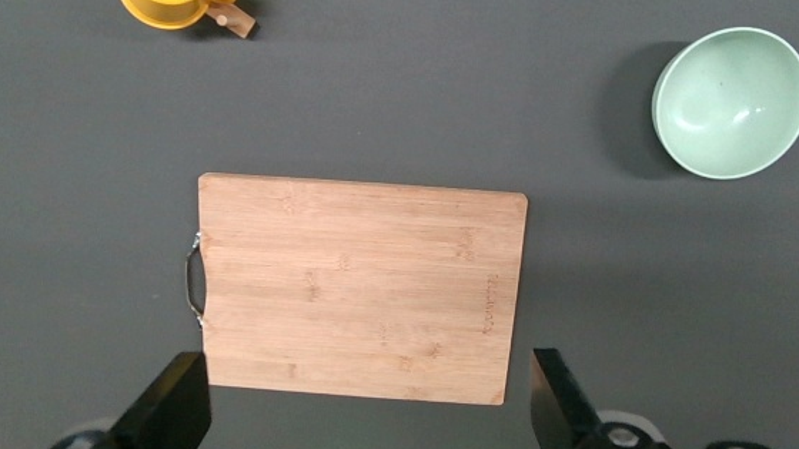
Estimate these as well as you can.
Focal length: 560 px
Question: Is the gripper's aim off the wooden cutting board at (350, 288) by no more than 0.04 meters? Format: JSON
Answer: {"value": false}

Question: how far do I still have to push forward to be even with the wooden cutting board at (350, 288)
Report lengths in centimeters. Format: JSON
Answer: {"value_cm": 40.7}

